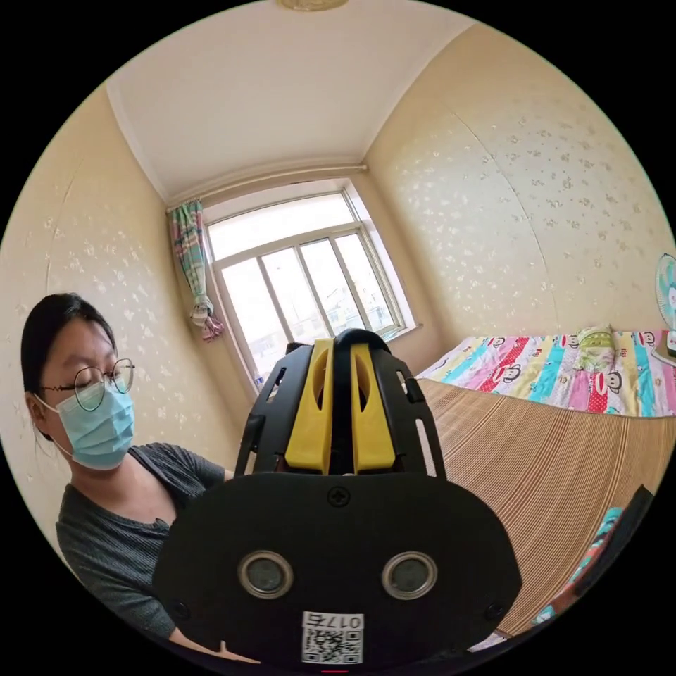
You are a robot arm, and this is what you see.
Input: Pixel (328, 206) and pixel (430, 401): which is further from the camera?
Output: Pixel (328, 206).
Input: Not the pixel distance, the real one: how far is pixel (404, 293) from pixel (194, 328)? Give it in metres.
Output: ~2.19 m.
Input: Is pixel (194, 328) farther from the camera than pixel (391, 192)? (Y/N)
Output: N.
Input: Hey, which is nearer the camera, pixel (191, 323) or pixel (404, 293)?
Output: Pixel (191, 323).
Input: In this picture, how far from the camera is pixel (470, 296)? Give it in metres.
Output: ~1.64 m.
